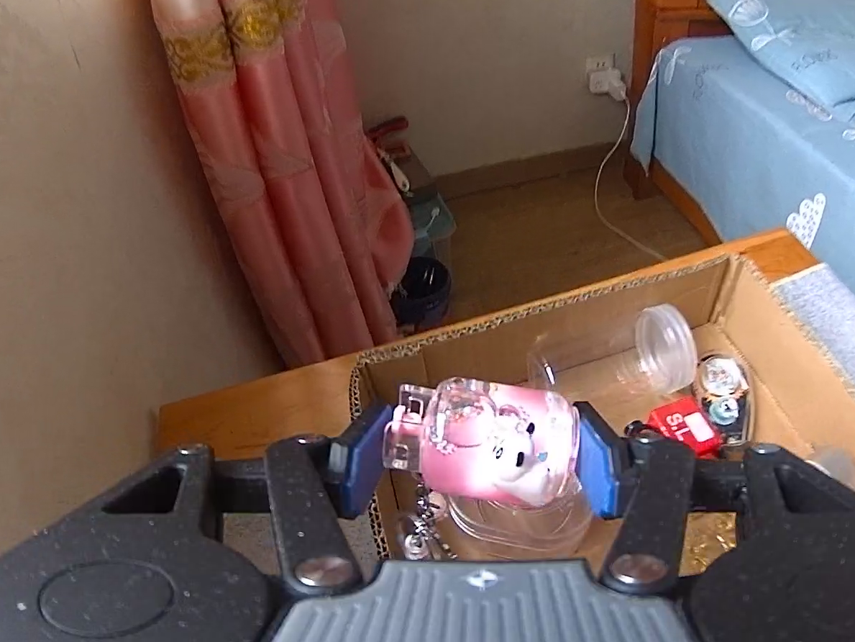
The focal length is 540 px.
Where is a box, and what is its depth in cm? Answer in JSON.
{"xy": [805, 405], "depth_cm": 27.5}
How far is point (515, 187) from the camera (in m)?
1.44
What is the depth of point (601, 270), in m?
1.20
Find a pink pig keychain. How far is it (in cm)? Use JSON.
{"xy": [489, 440], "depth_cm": 13.1}
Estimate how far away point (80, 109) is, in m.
0.30
